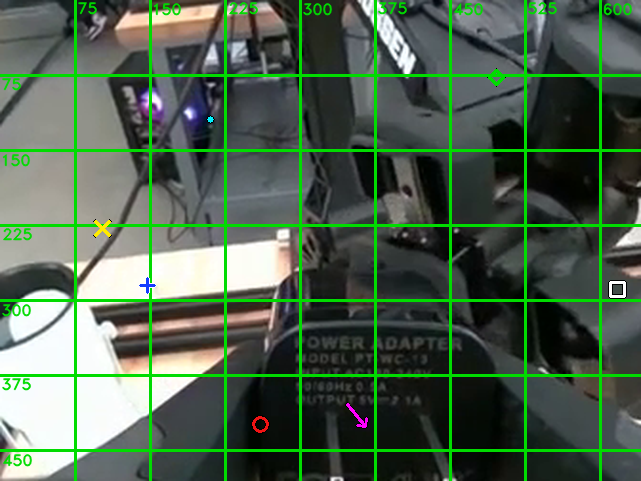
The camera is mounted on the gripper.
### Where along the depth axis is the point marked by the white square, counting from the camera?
24.8 centimeters

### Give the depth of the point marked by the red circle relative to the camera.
8.8 centimeters

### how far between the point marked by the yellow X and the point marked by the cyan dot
61.0 centimeters

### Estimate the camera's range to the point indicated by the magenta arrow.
8.4 centimeters

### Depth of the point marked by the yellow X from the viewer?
244.4 centimeters

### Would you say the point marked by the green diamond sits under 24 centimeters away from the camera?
no

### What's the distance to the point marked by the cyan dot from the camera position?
241.7 centimeters

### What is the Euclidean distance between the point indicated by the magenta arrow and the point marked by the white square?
19.9 centimeters

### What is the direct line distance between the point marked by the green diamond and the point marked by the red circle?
32.4 centimeters

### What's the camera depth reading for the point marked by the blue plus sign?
78.0 centimeters

